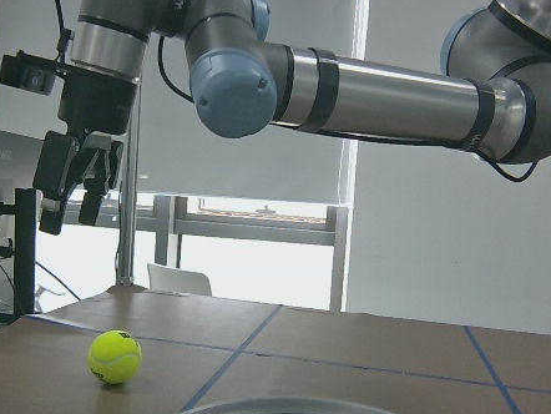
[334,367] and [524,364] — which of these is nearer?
[334,367]

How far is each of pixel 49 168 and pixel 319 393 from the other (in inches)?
17.57

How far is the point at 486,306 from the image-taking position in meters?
2.51

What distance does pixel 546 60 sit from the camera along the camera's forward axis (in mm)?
748

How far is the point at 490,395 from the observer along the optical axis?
817mm

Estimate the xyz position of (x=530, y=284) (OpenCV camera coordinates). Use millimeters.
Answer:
(1076, 330, 2485)

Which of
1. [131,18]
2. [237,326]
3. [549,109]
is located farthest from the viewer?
[237,326]

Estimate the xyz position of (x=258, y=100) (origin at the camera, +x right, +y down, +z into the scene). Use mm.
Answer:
(-16, -103, 563)

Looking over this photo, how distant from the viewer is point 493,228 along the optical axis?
250.1cm

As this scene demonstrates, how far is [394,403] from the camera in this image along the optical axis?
2.485 feet

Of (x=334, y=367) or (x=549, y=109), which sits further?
(x=334, y=367)

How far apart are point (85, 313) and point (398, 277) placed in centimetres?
173.0

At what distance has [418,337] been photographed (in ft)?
3.66

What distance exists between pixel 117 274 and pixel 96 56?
0.90 metres

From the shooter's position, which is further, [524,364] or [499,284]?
[499,284]

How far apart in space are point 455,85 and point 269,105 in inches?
9.60

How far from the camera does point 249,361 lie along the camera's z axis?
877 millimetres

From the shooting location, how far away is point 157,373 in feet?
2.60

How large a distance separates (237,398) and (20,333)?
16.57 inches

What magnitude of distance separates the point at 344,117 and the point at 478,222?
2.04 metres

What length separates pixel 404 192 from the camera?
2.55 metres

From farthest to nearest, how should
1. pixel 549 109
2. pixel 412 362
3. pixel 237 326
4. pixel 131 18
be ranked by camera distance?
1. pixel 237 326
2. pixel 412 362
3. pixel 549 109
4. pixel 131 18

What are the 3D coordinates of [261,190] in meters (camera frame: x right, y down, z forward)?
(-0.067, -0.078, 2.682)
